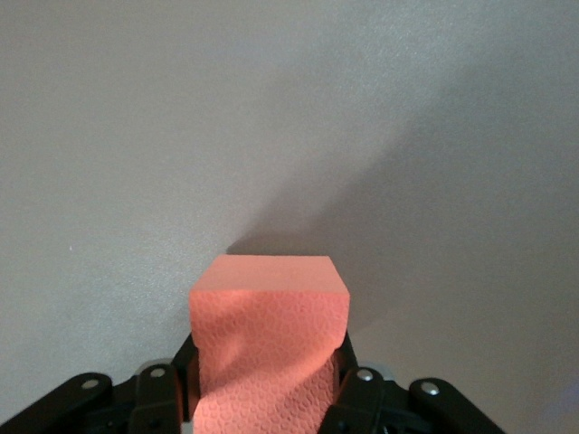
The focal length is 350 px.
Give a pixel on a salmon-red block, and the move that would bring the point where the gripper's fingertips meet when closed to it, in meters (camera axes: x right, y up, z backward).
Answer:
[269,326], offset (0.002, 0.023, 0.035)

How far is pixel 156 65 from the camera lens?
0.184m

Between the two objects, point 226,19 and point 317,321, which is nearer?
point 317,321

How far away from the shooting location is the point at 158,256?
0.196 meters

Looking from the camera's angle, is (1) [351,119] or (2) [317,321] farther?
(1) [351,119]

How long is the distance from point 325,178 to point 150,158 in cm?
9.5

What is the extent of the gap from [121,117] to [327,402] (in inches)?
6.77

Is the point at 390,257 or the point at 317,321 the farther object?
the point at 390,257

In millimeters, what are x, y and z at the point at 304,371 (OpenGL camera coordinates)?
(5, -57, -132)

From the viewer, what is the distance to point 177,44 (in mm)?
182

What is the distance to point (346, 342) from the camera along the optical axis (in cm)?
14.1

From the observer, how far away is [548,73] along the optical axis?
183 mm

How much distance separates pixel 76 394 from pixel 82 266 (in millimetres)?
114

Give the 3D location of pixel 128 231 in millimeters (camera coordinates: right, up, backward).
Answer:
(-91, -6, -194)

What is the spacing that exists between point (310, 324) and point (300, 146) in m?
0.098

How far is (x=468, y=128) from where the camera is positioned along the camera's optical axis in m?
0.187

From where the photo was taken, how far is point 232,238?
194 millimetres

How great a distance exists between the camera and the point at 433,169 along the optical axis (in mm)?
189
